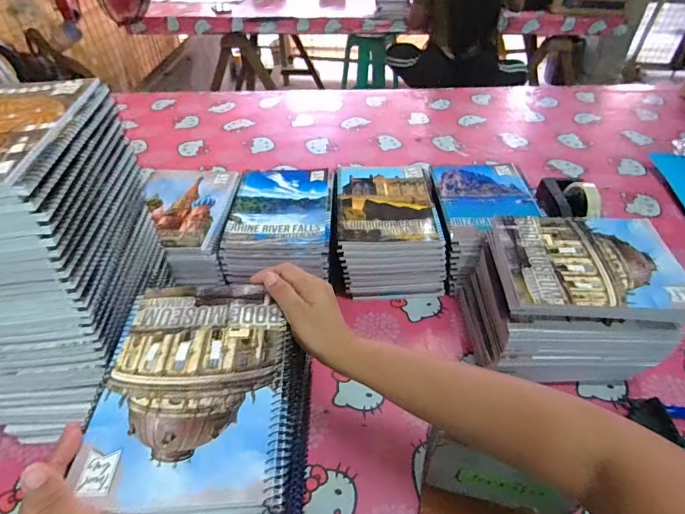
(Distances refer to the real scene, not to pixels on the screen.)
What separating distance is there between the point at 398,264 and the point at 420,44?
5.192 feet

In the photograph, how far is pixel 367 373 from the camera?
37.3 centimetres

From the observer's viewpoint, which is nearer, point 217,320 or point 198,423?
point 198,423

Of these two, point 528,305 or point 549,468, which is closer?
point 549,468

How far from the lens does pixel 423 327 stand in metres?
0.617

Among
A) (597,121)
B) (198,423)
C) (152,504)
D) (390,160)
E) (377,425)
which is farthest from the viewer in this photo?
(597,121)

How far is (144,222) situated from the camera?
0.522 metres

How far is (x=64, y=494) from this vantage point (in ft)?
0.905

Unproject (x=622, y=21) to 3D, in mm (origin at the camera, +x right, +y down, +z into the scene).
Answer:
(1302, -1097, 1838)

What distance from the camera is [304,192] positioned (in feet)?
2.161

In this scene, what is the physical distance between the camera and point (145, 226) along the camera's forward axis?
0.526m

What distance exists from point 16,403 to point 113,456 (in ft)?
0.775

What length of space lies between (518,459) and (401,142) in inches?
32.55

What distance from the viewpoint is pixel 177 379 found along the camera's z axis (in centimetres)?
35.2

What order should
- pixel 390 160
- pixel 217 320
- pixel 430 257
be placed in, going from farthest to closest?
pixel 390 160 > pixel 430 257 > pixel 217 320

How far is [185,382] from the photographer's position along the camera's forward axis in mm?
350

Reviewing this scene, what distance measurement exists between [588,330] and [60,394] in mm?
596

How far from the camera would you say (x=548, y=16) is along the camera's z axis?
1925 millimetres

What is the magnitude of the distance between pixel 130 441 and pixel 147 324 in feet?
0.361

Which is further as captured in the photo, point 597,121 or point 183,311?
point 597,121

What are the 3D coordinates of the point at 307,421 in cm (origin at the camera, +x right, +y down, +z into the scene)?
(-4.3, 20.3, 51.1)

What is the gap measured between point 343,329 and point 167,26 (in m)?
2.115

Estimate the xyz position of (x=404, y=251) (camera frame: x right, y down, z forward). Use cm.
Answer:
(9.0, -0.8, 58.8)
